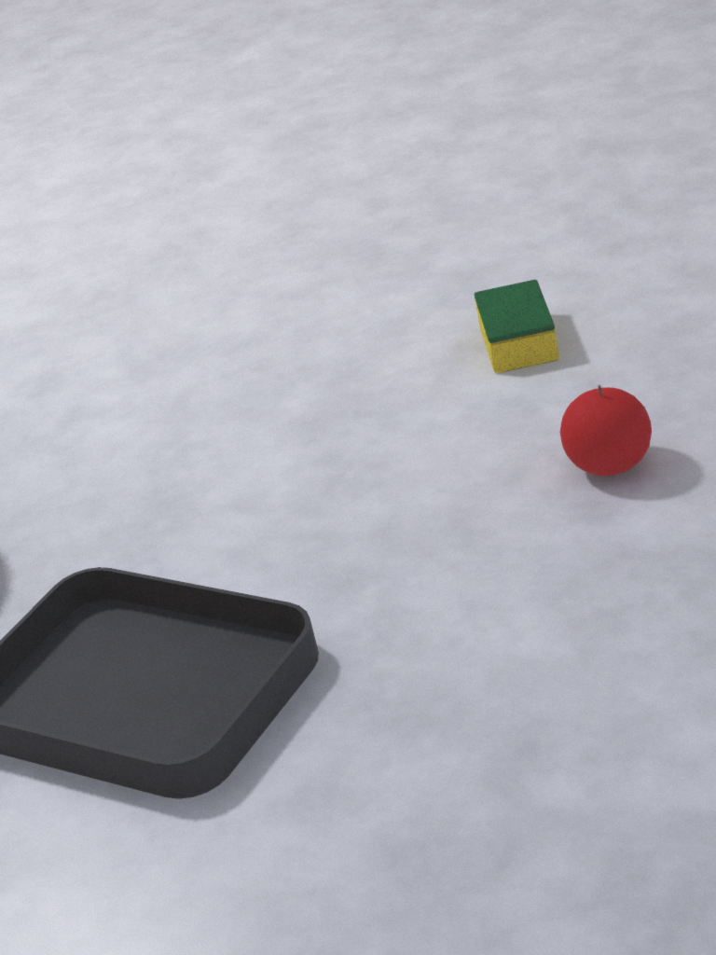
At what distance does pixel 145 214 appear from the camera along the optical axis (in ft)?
7.34

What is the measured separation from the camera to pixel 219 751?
4.507ft

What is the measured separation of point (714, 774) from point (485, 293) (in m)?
0.67

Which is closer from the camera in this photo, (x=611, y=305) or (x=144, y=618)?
(x=144, y=618)

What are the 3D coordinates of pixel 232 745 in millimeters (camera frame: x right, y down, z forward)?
(-90, 193, 1387)

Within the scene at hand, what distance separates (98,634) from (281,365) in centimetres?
42.1

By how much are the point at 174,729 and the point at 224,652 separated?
9.1 centimetres

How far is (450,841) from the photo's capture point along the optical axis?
1.29m

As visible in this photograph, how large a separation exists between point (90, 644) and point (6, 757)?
13.2 cm

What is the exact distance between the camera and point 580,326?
1.83 metres

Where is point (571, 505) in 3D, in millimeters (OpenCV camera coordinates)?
(176, 23, 1589)

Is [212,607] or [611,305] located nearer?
[212,607]

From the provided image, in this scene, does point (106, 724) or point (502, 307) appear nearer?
point (106, 724)

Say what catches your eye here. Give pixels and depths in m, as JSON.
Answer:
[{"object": "sponge", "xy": [516, 326], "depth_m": 1.773}]

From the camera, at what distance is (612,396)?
1586 millimetres

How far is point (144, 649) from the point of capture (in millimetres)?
1529

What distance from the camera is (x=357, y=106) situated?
2388 mm

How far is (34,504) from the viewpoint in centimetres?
175.0
